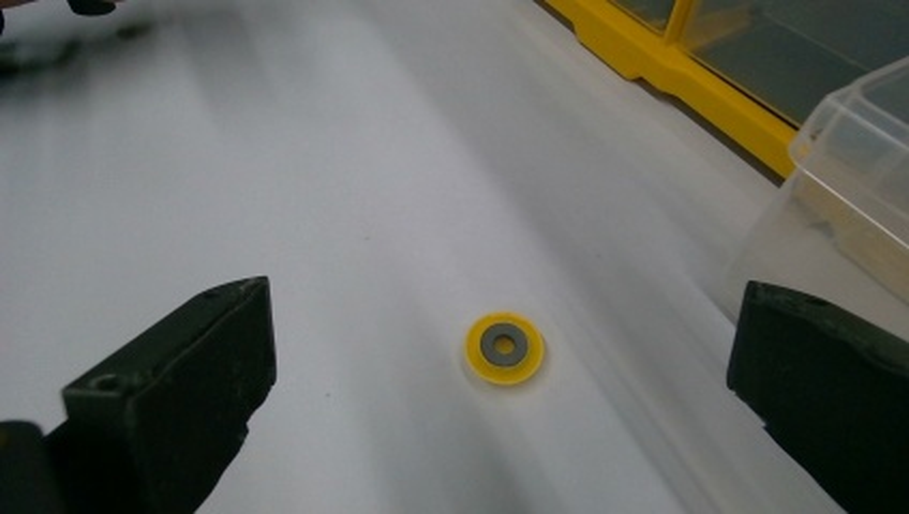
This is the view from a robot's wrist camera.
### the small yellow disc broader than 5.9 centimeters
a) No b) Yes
a

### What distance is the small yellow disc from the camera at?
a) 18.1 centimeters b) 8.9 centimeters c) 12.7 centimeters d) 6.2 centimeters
a

